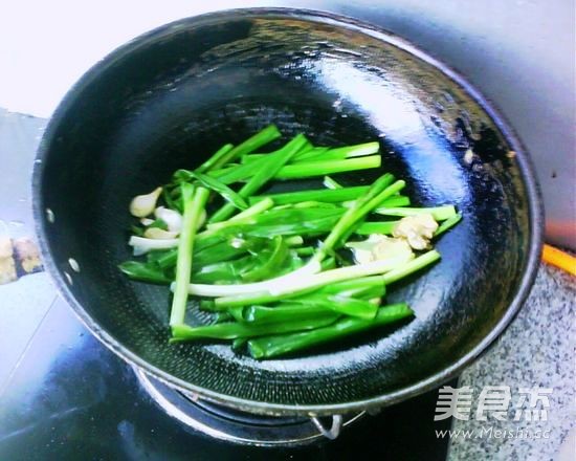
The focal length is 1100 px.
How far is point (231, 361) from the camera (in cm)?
68.1
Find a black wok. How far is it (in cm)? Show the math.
Position in the image: (318, 102)
Endpoints: (42, 144), (536, 248)
Size in the image = sqrt((536 - 42)^2 + (248 - 144)^2) = 505 px
Physical size: about 33.2 cm
Distance = focal length * physical size / size in the image = 1100 * 33.2 / 505 = 72.3 cm
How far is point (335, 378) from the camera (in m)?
0.674
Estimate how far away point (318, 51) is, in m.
0.760
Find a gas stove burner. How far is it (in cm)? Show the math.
Position in the image: (241, 420)
Endpoints: (142, 387), (335, 437)
Size in the image = sqrt((335 - 142)^2 + (437 - 387)^2) = 199 px
Physical size: about 12.7 cm
Distance = focal length * physical size / size in the image = 1100 * 12.7 / 199 = 70.2 cm
